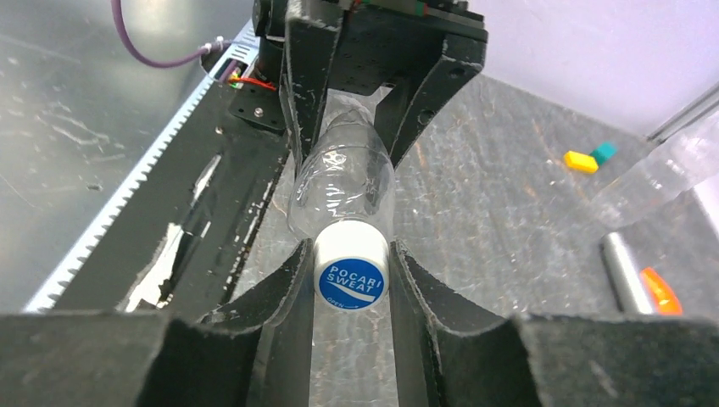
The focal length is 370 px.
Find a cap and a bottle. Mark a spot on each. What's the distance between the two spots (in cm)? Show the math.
Cap: pixel (350, 243), depth ≈ 13.8 cm
Bottle: pixel (340, 209), depth ≈ 15.8 cm
Difference across the image ≈ 1.3 cm
Depth difference = 15.8 − 13.8 = 2.0 cm
Distance = √(difference across the image² + depth difference²) = √(1.3² + 2.0²) = 2.4 cm
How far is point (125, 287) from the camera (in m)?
0.291
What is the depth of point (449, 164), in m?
0.502
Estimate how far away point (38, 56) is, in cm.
39.5
